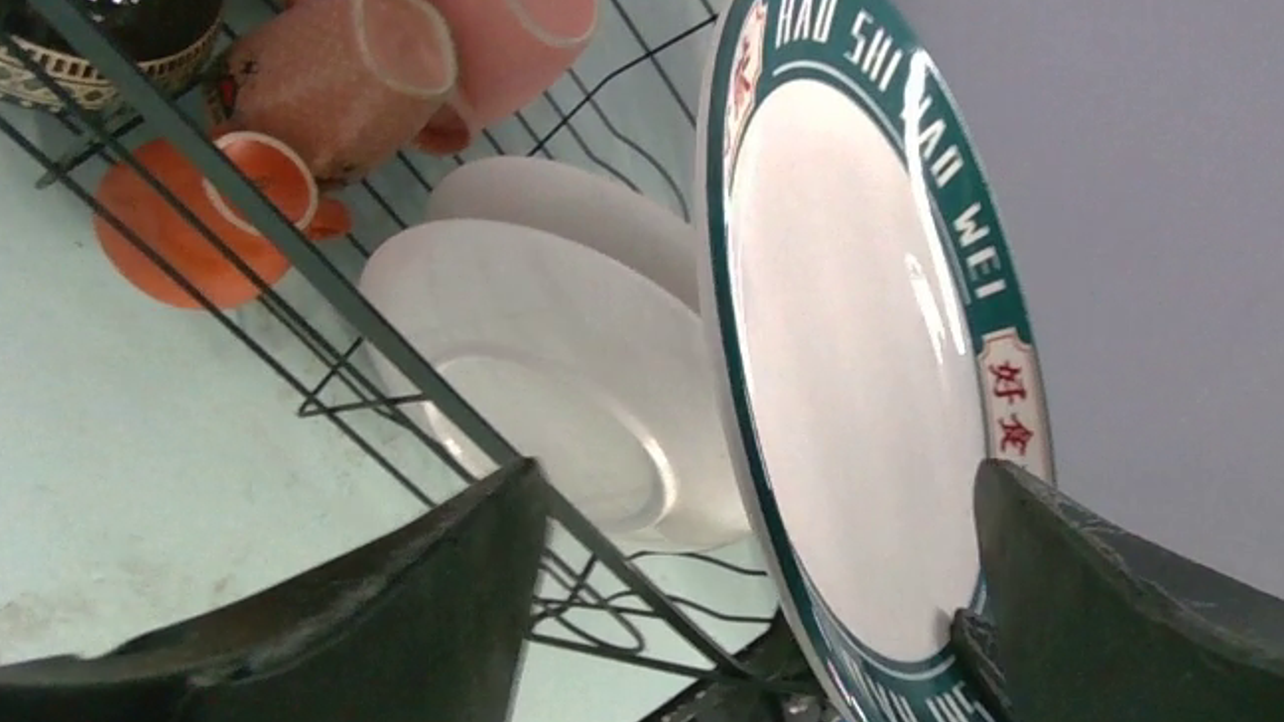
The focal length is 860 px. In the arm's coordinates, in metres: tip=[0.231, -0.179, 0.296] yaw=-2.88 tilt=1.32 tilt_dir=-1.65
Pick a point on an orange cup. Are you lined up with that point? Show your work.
Orange cup: at (195, 256)
Where the gripper would land if lowered straight down: (752, 474)
Error right in the image ≈ -0.022 m
Error up in the image ≈ 0.094 m
Image right, in the arm's axes = (cos(yaw), sin(yaw)) = (cos(-2.88), sin(-2.88)) = (-0.966, -0.259)
Image up, in the arm's axes = (-sin(yaw), cos(yaw)) = (0.259, -0.966)
Move = error right × image right + error up × image up = -0.022 × (-0.966, -0.259) + 0.094 × (0.259, -0.966) = (0.046, -0.085) m
Target = tip + move = (0.231, -0.179) + (0.046, -0.085) = (0.277, -0.264) m
Length of the move = √(0.046² + (-0.085)²) = 0.097 m
Lined up (within 0.02 m)? 0.097 ≥ 0.02, so no
